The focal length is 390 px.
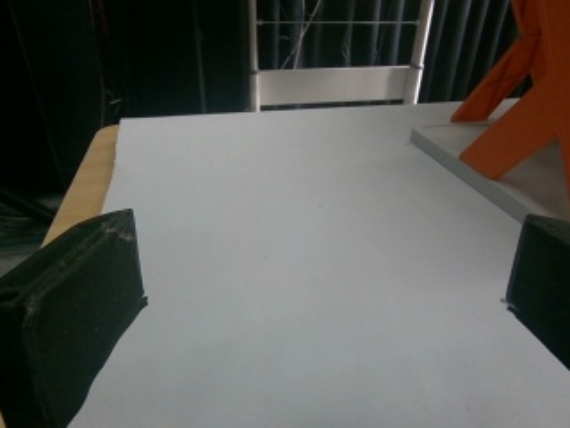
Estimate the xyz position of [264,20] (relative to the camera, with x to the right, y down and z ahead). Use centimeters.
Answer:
(-6.7, -63.4, 126.6)

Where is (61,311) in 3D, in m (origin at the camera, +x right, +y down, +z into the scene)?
(-0.037, 0.016, 0.065)

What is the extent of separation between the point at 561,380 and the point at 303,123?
301 mm

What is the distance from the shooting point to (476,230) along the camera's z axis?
23.1 cm

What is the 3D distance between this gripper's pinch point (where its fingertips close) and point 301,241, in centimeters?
10.9

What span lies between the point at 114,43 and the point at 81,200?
0.997 meters

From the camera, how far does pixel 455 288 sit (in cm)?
19.0

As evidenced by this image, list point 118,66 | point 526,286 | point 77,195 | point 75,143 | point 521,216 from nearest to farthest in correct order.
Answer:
point 526,286 → point 521,216 → point 77,195 → point 75,143 → point 118,66

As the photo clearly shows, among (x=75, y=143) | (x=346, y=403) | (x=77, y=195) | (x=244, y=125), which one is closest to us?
(x=346, y=403)

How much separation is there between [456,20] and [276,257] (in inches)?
53.40

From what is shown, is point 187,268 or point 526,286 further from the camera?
point 187,268

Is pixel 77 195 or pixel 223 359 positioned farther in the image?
pixel 77 195

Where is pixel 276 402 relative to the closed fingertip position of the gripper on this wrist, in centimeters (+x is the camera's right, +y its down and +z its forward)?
(-1.4, 6.1, 2.7)

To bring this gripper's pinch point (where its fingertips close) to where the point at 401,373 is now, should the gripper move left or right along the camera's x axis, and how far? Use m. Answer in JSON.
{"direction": "right", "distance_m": 0.035}

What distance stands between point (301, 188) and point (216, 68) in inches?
39.60

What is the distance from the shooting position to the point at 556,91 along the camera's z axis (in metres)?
0.204

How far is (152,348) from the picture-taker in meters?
0.160

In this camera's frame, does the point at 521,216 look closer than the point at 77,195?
Yes

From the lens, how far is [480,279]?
7.72 inches

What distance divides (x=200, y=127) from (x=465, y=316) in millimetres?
296

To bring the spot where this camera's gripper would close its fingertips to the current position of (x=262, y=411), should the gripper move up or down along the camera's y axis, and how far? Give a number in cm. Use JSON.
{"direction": "down", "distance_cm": 6.3}

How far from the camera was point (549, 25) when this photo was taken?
0.205 m

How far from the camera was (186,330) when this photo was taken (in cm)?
16.8

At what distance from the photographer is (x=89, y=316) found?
7.3 cm

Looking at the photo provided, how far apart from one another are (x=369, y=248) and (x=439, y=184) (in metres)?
0.100

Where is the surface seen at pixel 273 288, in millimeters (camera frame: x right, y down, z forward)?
(-6, 36, 190)

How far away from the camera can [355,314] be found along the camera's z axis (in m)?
0.175
